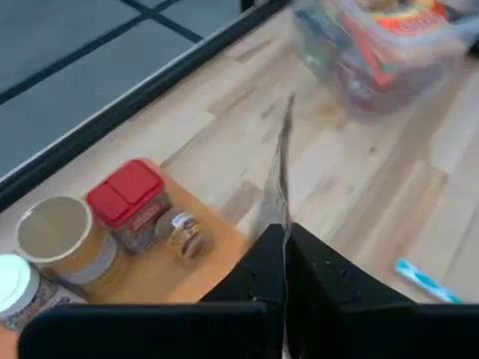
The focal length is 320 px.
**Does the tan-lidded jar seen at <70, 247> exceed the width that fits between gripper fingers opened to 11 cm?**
no

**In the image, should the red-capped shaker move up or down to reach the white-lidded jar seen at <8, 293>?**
down

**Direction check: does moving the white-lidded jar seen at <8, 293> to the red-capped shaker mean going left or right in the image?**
right

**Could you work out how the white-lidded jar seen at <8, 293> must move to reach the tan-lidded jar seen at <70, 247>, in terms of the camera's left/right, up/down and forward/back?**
right by 3.3 cm / up by 2.9 cm / forward by 2.0 cm

